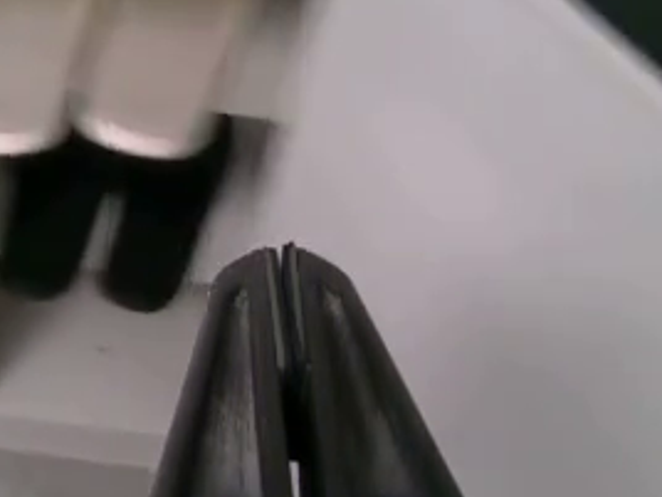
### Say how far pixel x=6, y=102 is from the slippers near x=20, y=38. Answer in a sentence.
My estimate is 4 centimetres.

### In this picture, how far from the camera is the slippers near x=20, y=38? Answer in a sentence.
It's about 48 centimetres away.

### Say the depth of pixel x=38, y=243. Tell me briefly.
Estimated at 66 centimetres.

